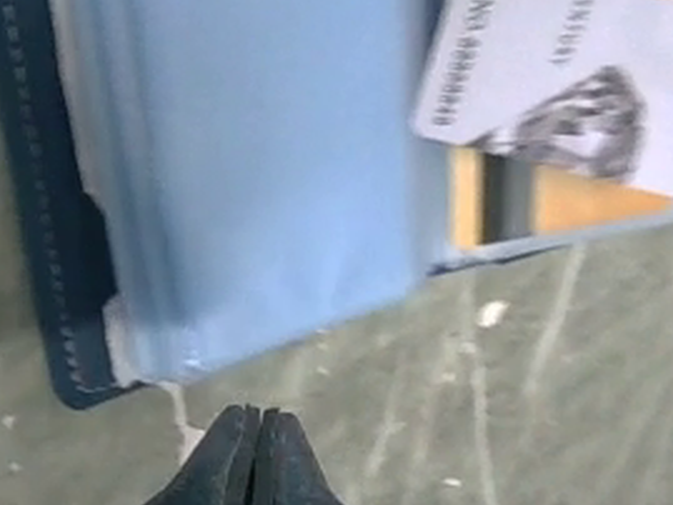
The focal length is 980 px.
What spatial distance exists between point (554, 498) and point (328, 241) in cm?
14.1

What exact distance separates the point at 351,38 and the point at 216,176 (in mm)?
33

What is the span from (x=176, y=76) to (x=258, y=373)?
0.226ft

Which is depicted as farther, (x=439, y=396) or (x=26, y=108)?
(x=439, y=396)

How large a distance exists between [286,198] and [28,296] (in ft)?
0.155

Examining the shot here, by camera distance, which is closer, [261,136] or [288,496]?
[288,496]

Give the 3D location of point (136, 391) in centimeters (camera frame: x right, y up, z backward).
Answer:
(-3.7, -2.6, -18.1)

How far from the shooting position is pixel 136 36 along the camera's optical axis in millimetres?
149

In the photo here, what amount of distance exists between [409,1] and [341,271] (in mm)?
50

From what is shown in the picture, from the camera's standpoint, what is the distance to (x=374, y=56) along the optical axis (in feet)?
0.572

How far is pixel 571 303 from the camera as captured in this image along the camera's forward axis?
25.7 cm

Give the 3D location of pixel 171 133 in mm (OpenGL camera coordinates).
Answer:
(-26, 19, -157)

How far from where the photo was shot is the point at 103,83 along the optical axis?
0.486ft

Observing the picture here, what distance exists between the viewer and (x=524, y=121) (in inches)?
7.12

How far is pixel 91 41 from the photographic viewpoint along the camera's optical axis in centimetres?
14.5

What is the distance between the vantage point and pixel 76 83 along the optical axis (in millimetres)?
148

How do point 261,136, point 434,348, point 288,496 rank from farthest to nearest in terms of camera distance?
point 434,348 > point 261,136 > point 288,496

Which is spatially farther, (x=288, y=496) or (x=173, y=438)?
(x=173, y=438)

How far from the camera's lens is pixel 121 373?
0.555ft

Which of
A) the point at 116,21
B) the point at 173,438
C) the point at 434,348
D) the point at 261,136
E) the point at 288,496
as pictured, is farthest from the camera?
the point at 434,348

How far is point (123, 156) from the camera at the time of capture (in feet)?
0.507

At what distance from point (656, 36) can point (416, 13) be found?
4.1 centimetres

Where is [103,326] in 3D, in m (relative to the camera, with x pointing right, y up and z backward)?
(-0.040, -0.013, -0.166)
